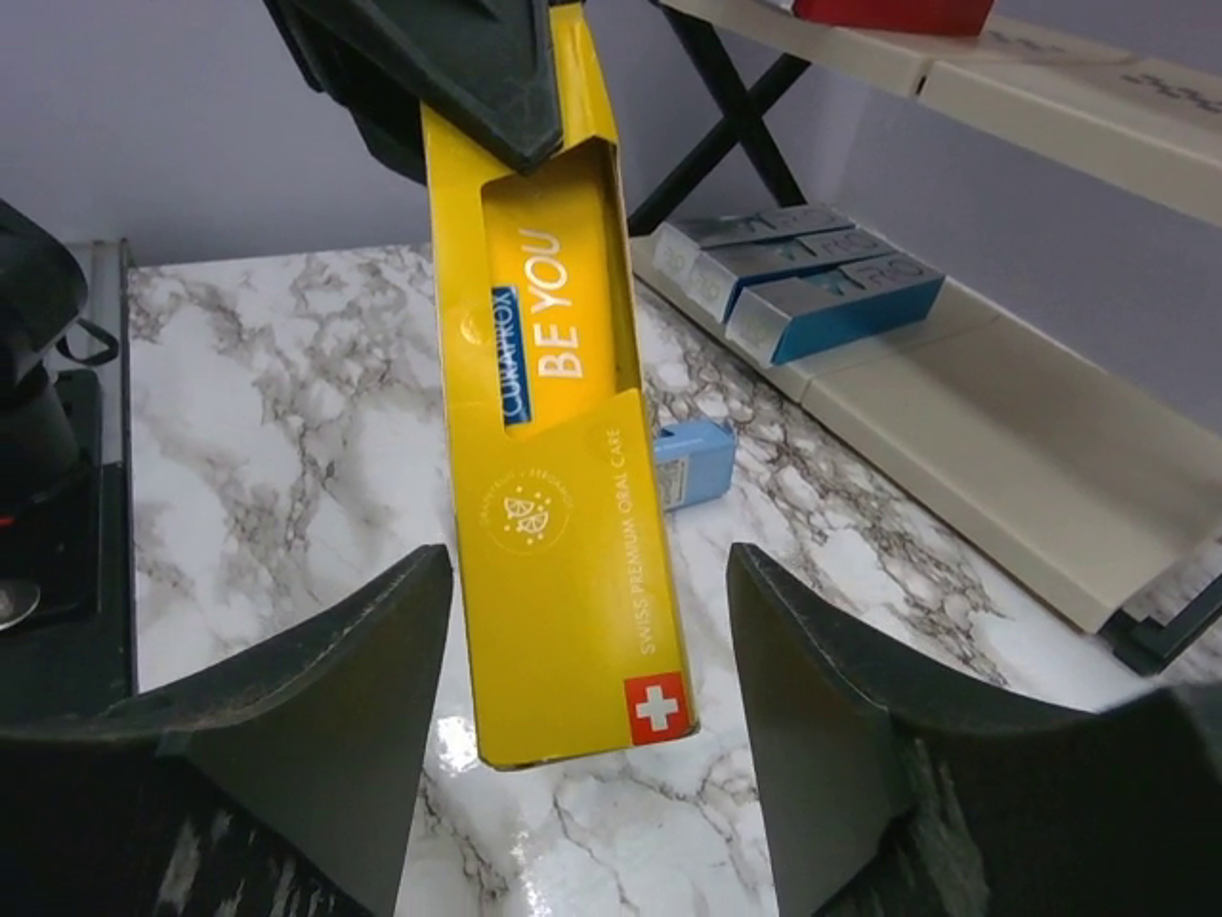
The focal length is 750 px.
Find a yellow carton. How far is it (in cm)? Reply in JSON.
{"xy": [579, 667], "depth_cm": 12.4}
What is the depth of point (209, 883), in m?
0.065
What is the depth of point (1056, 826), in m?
0.043
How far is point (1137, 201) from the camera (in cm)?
60.5
